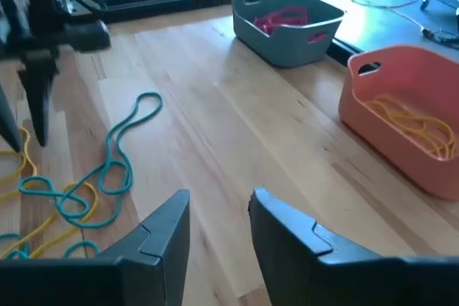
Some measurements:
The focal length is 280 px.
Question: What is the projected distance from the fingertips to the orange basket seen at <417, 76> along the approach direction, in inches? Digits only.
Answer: 8.1

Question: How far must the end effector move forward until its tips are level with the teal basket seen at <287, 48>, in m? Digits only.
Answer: 0.271

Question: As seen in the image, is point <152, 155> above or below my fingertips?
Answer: above

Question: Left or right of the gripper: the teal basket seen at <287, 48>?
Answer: right

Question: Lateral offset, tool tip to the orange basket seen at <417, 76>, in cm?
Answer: 22.4 to the right

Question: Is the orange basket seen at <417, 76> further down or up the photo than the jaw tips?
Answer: up

